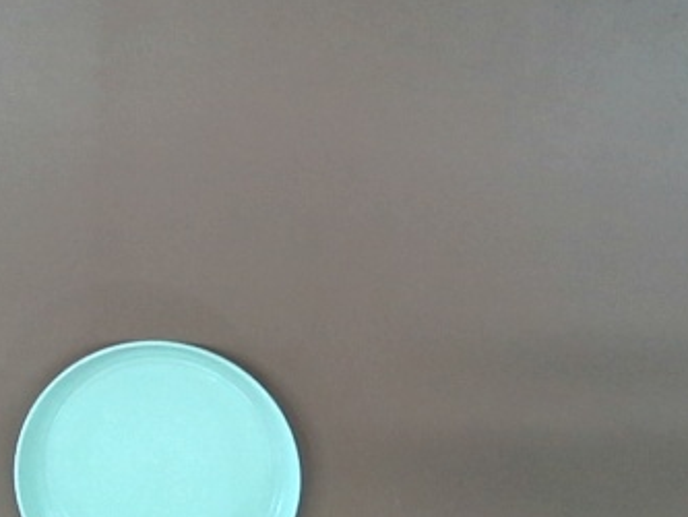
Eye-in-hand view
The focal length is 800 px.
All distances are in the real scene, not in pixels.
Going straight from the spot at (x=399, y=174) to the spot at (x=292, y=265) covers 0.094 m.
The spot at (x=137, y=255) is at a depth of 0.537 m.
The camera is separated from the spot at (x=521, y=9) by 0.544 m.
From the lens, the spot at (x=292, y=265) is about 0.549 m away.
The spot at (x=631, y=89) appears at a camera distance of 0.558 m.
